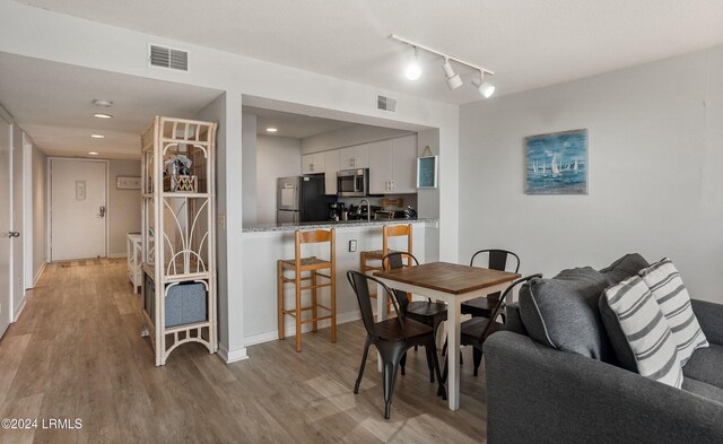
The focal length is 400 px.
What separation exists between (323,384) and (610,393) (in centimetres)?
188

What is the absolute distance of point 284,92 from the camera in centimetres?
345

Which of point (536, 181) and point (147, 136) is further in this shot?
point (536, 181)

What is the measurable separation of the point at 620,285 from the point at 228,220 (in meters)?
2.67

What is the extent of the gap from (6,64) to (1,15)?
0.36 meters

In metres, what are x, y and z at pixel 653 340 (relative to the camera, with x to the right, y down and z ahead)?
(1.19, 0.48, 1.63)

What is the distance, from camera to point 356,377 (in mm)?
2881

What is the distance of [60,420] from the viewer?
235cm

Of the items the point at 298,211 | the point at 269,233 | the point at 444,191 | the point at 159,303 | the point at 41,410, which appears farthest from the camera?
the point at 298,211

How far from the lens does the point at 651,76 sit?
11.1 feet

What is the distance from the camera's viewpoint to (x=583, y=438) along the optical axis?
4.64 feet

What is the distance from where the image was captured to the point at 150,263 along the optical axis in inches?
142

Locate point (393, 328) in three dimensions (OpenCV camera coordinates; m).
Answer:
(0.21, 0.69, 2.61)

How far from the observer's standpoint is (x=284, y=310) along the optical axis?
374 cm

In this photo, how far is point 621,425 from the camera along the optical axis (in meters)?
1.32

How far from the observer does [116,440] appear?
2160 mm

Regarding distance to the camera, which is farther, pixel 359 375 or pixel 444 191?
pixel 444 191

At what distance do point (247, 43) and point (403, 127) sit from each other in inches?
87.1

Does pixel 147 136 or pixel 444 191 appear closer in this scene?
pixel 147 136

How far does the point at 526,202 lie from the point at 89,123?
195 inches

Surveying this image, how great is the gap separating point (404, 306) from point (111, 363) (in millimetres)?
2355

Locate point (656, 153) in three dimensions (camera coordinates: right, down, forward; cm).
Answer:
(249, -58, 337)

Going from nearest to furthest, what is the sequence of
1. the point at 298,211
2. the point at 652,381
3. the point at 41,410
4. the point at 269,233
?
the point at 652,381
the point at 41,410
the point at 269,233
the point at 298,211
